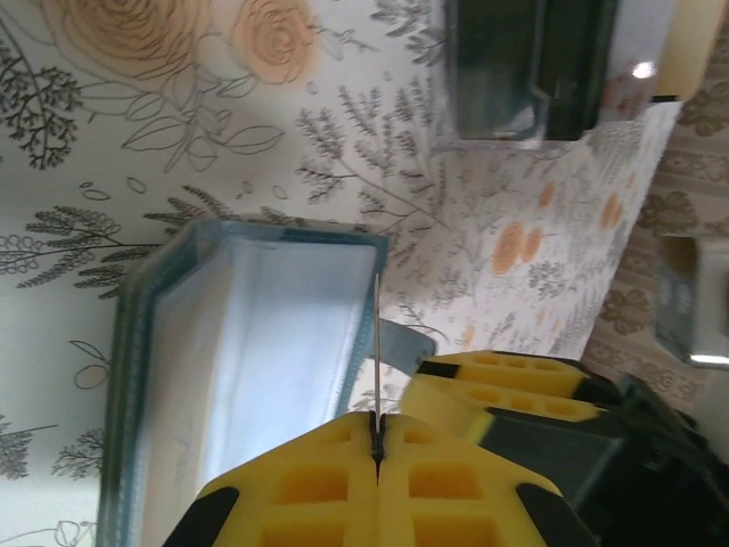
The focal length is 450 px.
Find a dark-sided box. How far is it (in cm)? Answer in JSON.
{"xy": [529, 68], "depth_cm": 17.6}
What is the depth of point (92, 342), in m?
0.127
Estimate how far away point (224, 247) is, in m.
0.138
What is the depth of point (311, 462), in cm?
7.0
